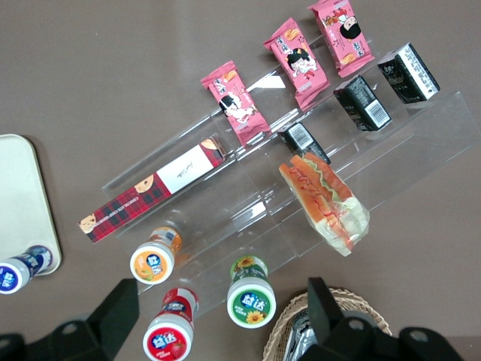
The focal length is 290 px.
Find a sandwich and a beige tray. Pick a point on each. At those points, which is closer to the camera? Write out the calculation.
Sandwich: at (325, 202), depth ~ 29.4 cm
Beige tray: at (22, 195), depth ~ 52.9 cm
Depths: 29.4 < 52.9
Answer: sandwich
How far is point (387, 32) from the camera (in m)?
0.492
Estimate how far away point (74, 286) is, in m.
0.561
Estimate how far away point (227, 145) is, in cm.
51.7
